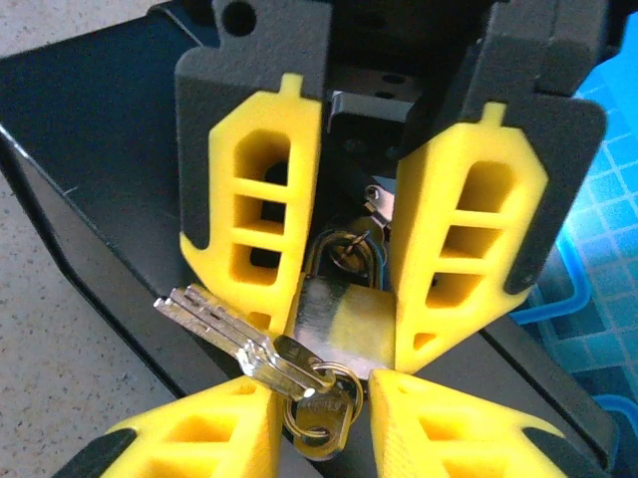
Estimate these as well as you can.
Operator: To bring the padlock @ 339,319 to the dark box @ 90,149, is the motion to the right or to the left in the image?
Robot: left
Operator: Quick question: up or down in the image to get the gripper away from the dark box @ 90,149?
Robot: down
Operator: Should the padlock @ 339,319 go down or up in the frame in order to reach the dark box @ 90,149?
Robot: up
